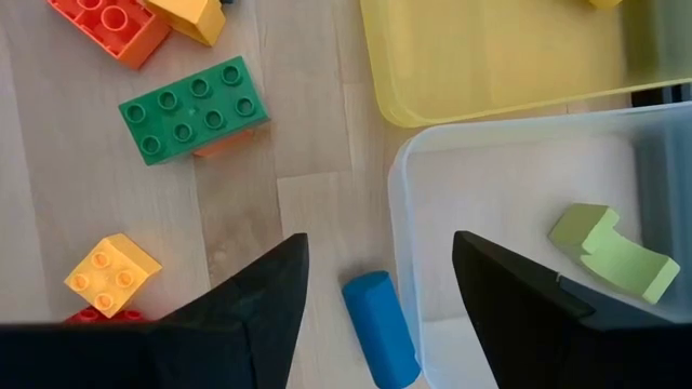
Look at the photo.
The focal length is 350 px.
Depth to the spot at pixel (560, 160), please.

23.1 cm

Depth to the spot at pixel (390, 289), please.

20.1 cm

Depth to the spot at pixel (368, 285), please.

20.2 cm

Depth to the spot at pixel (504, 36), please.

22.5 cm

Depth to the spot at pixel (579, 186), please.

23.2 cm

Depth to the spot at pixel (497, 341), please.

8.2 cm

